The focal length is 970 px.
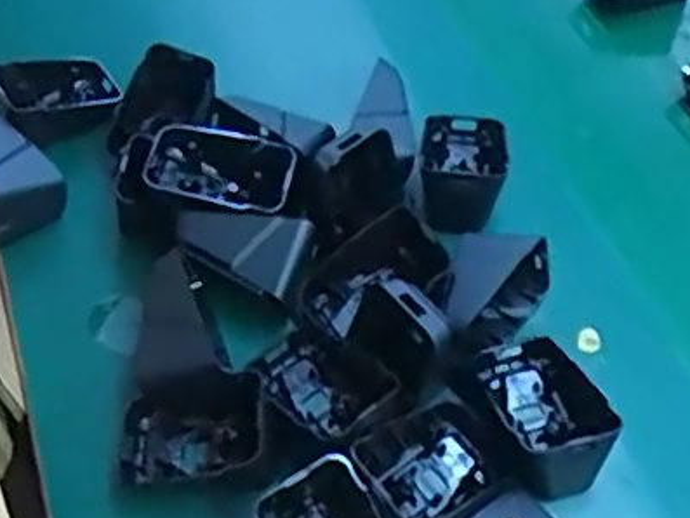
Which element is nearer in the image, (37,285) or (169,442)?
(169,442)

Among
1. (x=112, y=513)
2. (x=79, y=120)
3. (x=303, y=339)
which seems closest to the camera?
(x=112, y=513)

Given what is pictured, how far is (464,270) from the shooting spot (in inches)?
17.57

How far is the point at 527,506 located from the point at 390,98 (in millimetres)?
215

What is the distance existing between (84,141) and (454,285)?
22.7 cm

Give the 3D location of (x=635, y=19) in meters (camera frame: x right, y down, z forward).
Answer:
(0.184, -0.153, 0.626)

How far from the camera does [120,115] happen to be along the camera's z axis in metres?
0.523

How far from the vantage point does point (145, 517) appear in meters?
0.417

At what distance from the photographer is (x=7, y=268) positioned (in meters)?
0.493

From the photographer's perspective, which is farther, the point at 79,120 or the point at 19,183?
the point at 79,120

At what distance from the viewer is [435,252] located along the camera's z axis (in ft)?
1.485

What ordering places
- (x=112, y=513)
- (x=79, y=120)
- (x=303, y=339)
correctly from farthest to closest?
(x=79, y=120) > (x=303, y=339) > (x=112, y=513)

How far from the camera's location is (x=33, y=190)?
0.479 m

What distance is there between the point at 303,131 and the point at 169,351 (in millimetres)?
139

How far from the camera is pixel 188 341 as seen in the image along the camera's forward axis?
422 mm

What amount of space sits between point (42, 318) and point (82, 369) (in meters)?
0.039

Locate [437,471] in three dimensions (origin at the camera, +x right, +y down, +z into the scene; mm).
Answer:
(40, 92, 434)

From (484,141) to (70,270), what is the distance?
0.227 m

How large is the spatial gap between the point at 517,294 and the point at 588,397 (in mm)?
67

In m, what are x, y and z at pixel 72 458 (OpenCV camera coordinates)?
(-0.121, 0.088, 0.429)

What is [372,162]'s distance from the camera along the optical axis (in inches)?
19.17

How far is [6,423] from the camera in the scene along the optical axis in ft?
1.486

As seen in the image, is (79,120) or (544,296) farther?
(79,120)
